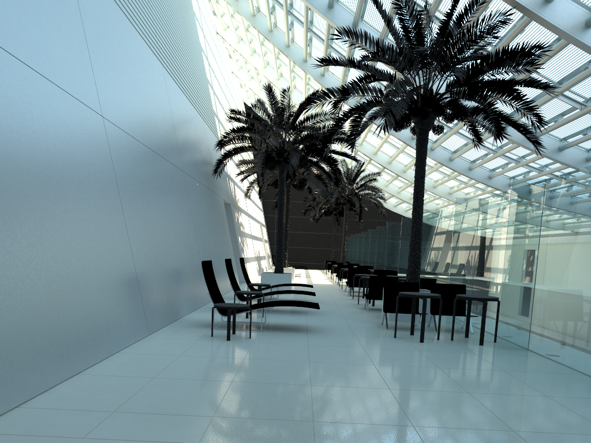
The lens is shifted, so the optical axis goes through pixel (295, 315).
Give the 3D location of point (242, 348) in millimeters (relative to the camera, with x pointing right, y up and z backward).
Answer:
(-738, -470, -7032)

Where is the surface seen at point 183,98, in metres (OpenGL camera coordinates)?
(-3.13, 6.02, -14.01)

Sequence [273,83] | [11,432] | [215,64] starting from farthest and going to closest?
[273,83], [215,64], [11,432]

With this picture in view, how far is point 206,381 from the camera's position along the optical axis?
5.22 meters

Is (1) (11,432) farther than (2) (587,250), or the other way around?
(2) (587,250)

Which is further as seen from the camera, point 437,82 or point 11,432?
point 437,82

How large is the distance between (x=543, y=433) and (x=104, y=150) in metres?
6.55

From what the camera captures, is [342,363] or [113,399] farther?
[342,363]

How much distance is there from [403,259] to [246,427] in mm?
13218

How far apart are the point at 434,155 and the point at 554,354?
17.0 m

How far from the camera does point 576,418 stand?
4.53 meters

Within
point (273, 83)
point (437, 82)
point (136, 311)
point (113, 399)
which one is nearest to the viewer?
point (113, 399)

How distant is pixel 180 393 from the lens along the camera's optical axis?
187 inches

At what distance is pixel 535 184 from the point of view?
7.66m

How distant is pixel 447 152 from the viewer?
22090 mm

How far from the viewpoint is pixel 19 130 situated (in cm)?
496

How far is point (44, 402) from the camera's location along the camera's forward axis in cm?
429

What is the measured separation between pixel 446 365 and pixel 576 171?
3.19 metres

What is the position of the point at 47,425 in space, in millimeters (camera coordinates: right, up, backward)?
(-1856, -829, -3759)

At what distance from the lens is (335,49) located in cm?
1884

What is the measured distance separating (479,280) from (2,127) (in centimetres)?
865

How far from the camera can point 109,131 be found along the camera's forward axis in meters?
7.52

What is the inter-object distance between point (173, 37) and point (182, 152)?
4114mm
